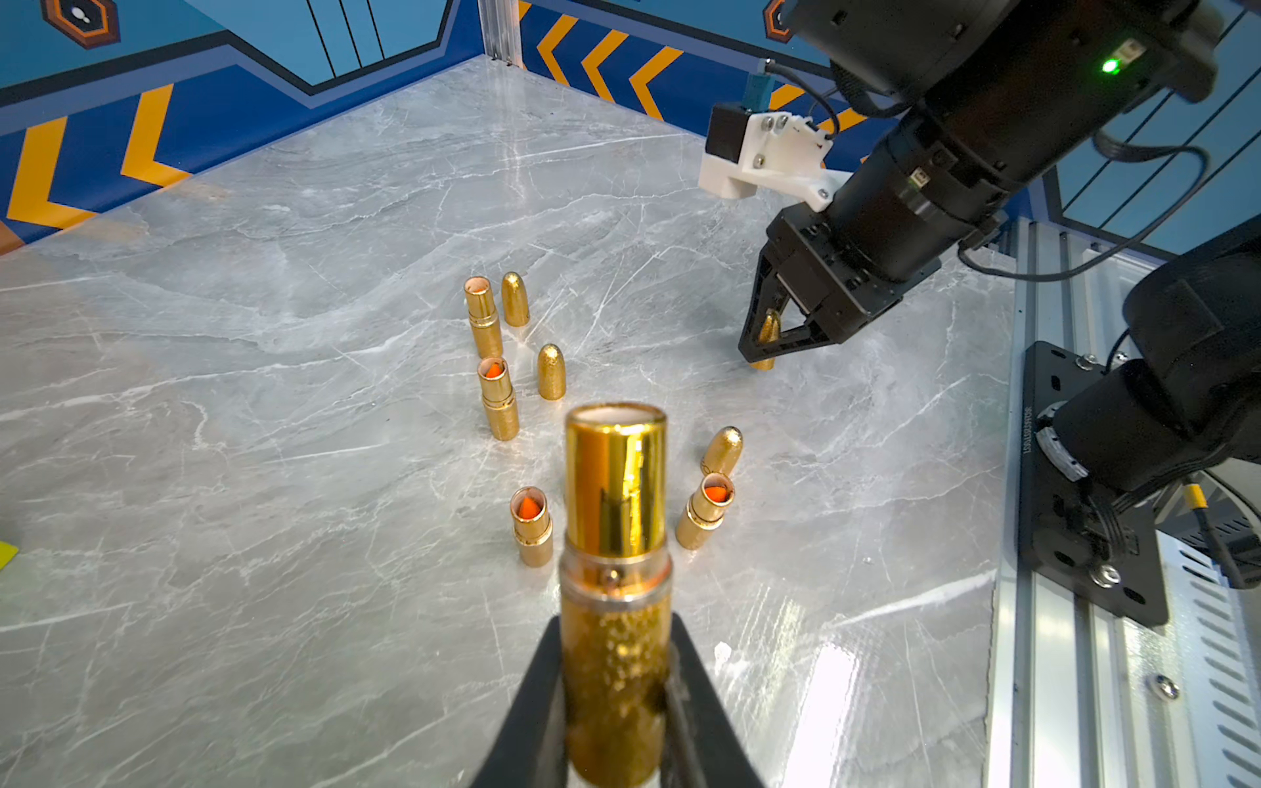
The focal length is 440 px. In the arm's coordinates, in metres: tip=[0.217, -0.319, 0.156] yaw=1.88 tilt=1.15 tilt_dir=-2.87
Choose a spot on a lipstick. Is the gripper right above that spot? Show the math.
Lipstick: at (614, 517)
Going straight down, the gripper lands at: (617, 635)
Gap right in the picture ≈ -0.004 m
Gap up in the picture ≈ 0.007 m
Picture right, in the arm's axes = (cos(yaw), sin(yaw)) = (cos(1.88), sin(1.88)) = (-0.304, 0.953)
Picture up, in the arm's axes = (-sin(yaw), cos(yaw)) = (-0.953, -0.304)
Move = gap right × picture right + gap up × picture up = -0.004 × (-0.304, 0.953) + 0.007 × (-0.953, -0.304) = (-0.005, -0.006) m
Target = tip + move = (0.217, -0.319) + (-0.005, -0.006) = (0.212, -0.325) m
Length of the move = √((-0.005)² + (-0.006)²) = 0.008 m
Lined up (within 0.02 m)? 0.008 < 0.02, so yes
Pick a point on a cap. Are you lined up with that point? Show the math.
Cap: at (770, 328)
Going straight down, the gripper lands at: (617, 635)
Gap right in the picture ≈ 0.109 m
Gap up in the picture ≈ 0.190 m
Picture right, in the arm's axes = (cos(yaw), sin(yaw)) = (cos(1.88), sin(1.88)) = (-0.304, 0.953)
Picture up, in the arm's axes = (-sin(yaw), cos(yaw)) = (-0.953, -0.304)
Move = gap right × picture right + gap up × picture up = 0.109 × (-0.304, 0.953) + 0.190 × (-0.953, -0.304) = (-0.214, 0.046) m
Target = tip + move = (0.217, -0.319) + (-0.214, 0.046) = (0.003, -0.273) m
Length of the move = √((-0.214)² + 0.046²) = 0.219 m
Lined up (within 0.02 m)? 0.219 ≥ 0.02, so no
